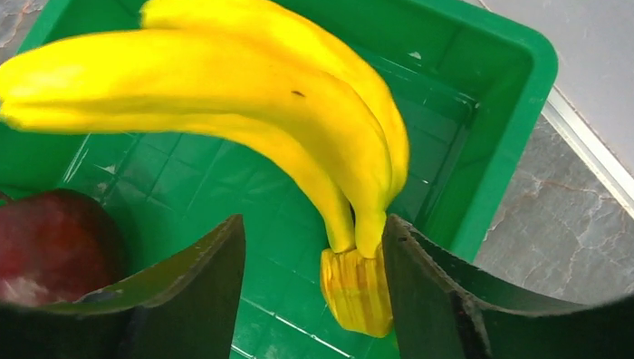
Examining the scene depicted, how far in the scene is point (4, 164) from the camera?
0.683ft

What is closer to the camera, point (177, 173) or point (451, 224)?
point (451, 224)

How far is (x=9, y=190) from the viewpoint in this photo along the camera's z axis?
0.215 metres

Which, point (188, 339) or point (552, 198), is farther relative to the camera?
point (552, 198)

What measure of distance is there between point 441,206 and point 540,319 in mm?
174

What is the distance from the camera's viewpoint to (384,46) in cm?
23.3

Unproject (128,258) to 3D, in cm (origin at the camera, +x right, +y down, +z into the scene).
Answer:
(-10.4, 4.4, 21.6)

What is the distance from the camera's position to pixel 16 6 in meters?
0.275

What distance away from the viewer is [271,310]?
0.743 ft

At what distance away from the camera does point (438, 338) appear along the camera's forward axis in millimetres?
84

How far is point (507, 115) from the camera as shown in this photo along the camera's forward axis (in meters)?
0.182

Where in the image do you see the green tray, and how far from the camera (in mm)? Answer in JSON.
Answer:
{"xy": [497, 77], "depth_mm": 208}

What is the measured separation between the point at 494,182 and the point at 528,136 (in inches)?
1.07

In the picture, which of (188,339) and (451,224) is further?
(451,224)

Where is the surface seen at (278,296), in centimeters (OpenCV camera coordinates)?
(-2.2, 6.8, 22.7)

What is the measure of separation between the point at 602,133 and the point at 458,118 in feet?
0.290

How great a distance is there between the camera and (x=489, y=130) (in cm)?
19.7

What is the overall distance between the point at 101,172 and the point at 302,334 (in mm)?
158
